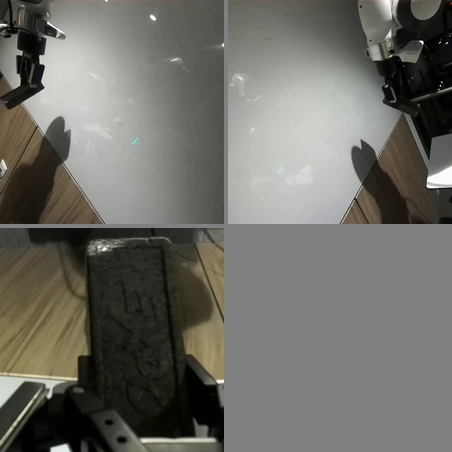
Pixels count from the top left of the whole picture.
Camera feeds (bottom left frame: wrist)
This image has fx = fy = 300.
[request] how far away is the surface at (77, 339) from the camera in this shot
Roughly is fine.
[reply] 0.66 m
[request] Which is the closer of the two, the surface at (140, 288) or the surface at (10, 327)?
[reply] the surface at (140, 288)
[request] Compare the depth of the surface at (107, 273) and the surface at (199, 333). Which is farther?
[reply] the surface at (199, 333)
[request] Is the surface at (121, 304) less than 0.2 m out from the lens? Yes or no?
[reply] yes
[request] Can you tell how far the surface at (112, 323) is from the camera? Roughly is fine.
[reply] 0.15 m
